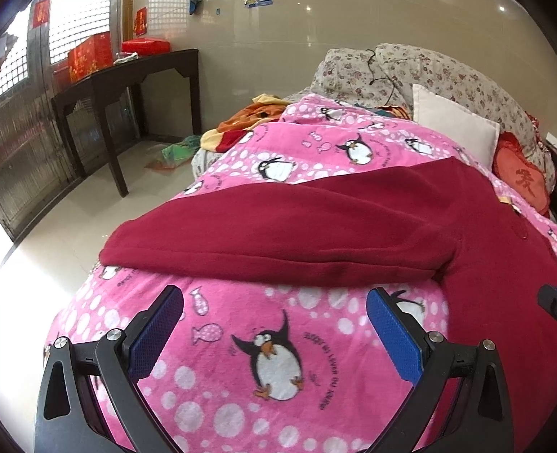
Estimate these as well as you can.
Q1. depth of the spot at pixel (184, 332)
Round it.
A1. That's 12cm.

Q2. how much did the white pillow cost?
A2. i can't tell its price from a photo.

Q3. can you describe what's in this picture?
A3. a dark red garment is spread over a pink blanket with penguins on it, with pillows and a patterned headrest behind, a dark side table to the left, and black gripper fingers in front.

Q4. Need depth of the spot at pixel (373, 109) from the camera. Round it.
A4. Roughly 59cm from the viewpoint.

Q5. The pink penguin blanket at (241, 354) — depth? Round it.
A5. The pink penguin blanket at (241, 354) sits about 12cm away.

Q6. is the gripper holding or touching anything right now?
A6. nothing clearly in its grip

